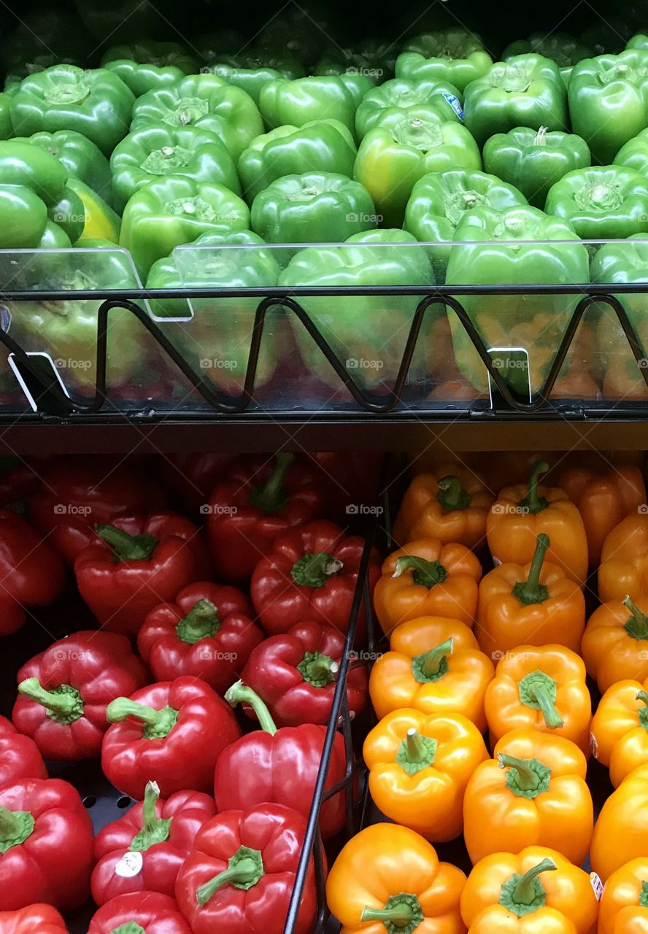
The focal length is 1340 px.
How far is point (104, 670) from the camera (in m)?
0.992
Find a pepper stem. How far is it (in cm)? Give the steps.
Pixel: (533, 578)
Endpoints: (527, 606), (544, 533)
Size in the image = √((544 - 527)² + (606 - 533)²) = 75 px
Real size ≈ 5.3 cm
Distance from the camera = focal length · real size / size in the image = 1340 · 5.3 / 75 = 94.7 cm
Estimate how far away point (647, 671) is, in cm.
90.3
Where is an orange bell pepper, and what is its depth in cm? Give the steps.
Pixel: (528, 799)
Endpoints: (464, 826), (584, 776)
Size in the image = √((584 - 464)² + (826 - 776)²) = 130 px
Real size ≈ 7.9 cm
Distance from the camera = focal length · real size / size in the image = 1340 · 7.9 / 130 = 81.4 cm
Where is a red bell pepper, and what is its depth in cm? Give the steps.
Pixel: (277, 767)
Endpoints: (234, 743), (343, 803)
Size in the image = √((343 - 234)² + (803 - 743)²) = 124 px
Real size ≈ 8.2 cm
Distance from the camera = focal length · real size / size in the image = 1340 · 8.2 / 124 = 88.6 cm
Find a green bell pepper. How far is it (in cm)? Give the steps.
Pixel: (514, 315)
Endpoints: (508, 386), (520, 206)
Size in the image = √((520 - 508)² + (386 - 206)²) = 180 px
Real size ≈ 10.8 cm
Distance from the camera = focal length · real size / size in the image = 1340 · 10.8 / 180 = 80.4 cm
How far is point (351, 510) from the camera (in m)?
1.112
